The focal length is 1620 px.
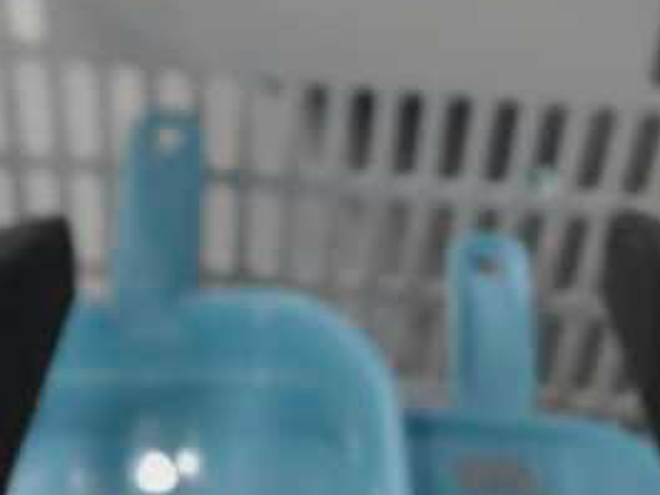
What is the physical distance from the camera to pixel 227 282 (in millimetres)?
544

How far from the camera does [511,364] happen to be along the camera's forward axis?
48.4 centimetres

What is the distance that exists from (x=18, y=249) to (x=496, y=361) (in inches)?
14.03

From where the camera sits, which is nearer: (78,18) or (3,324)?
(3,324)

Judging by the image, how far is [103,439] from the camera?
46.8 centimetres

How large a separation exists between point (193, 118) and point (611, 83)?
5.12 inches

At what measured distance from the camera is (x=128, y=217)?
0.484 metres

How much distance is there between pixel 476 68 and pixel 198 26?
0.087 metres

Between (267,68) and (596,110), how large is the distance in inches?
4.36

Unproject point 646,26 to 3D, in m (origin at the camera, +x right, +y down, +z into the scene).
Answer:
(0.096, -0.067, 0.488)

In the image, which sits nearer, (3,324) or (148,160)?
(3,324)

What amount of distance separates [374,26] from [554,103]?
6.2 cm

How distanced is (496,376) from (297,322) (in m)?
0.063

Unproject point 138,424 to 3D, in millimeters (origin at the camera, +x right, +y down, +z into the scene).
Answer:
(-55, 51, 469)

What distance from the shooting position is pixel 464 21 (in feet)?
1.611

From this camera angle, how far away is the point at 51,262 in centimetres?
14.9

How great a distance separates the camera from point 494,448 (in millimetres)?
453

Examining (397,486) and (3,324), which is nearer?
(3,324)

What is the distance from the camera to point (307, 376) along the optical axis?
464 mm

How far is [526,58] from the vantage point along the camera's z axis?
1.633 ft

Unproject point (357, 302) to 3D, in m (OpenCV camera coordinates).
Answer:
(0.009, 0.018, 0.543)
